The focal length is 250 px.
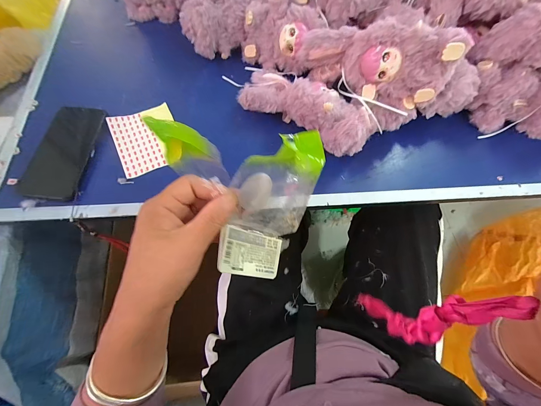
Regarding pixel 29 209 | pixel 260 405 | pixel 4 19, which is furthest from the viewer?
pixel 4 19

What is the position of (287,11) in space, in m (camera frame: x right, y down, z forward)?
(0.029, -0.320, 0.420)

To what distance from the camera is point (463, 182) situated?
41.0 cm

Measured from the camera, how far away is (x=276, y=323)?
0.426 m

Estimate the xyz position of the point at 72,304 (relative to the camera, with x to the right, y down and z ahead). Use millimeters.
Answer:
(-368, 189, 468)

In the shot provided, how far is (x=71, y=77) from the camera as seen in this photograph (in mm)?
465

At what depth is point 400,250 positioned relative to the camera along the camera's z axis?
0.451 meters

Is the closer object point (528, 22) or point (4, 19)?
point (528, 22)

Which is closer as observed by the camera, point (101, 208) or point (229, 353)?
point (101, 208)

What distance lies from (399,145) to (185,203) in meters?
0.377

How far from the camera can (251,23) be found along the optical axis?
16.89 inches

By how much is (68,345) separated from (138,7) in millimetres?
663

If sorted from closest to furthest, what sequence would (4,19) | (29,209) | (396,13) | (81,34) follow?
1. (29,209)
2. (396,13)
3. (81,34)
4. (4,19)

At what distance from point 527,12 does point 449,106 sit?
14.8cm

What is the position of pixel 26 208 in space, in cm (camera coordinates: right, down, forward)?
(-34.9, 0.8, 35.9)

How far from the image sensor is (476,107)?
0.427m

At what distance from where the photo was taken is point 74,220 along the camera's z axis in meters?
0.361

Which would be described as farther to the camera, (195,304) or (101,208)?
(195,304)

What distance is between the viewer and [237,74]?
47.9cm

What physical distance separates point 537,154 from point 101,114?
29.32 inches

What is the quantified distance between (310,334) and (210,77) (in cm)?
47.9

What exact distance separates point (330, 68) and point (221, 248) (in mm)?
376

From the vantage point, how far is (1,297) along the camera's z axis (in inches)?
13.80
